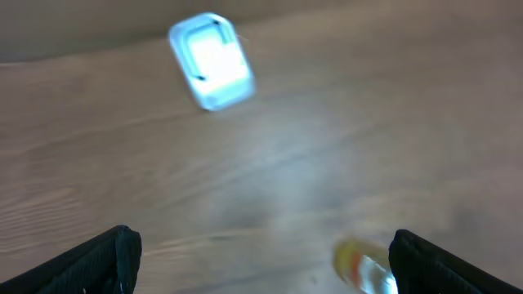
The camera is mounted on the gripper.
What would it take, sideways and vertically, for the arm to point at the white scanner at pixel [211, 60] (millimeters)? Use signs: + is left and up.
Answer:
79, 13
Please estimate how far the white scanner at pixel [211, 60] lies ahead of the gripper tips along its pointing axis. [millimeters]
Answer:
355
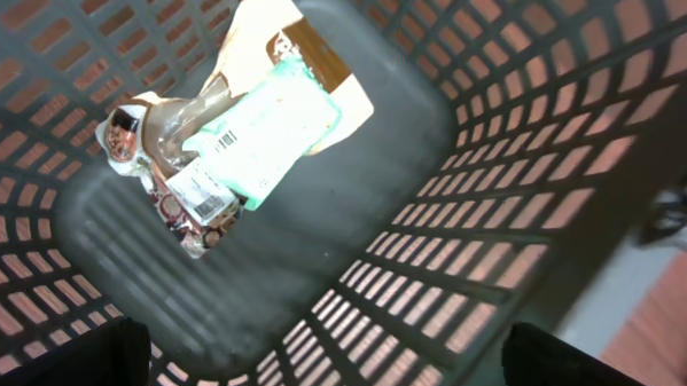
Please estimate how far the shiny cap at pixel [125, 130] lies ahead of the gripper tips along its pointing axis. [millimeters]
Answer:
228
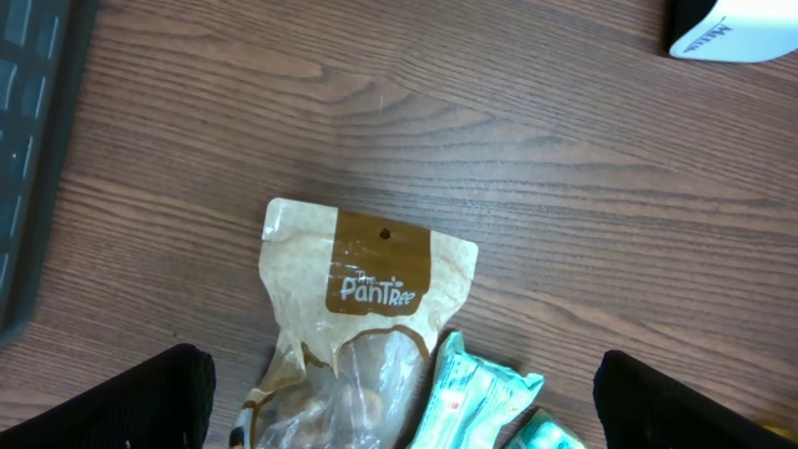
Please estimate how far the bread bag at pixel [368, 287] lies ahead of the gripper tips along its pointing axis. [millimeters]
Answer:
137
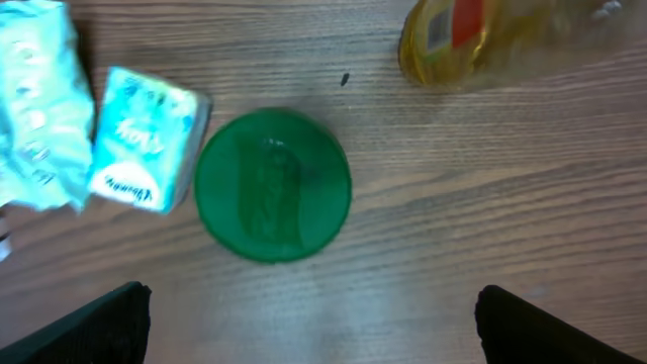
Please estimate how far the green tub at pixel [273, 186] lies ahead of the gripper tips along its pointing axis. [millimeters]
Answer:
47
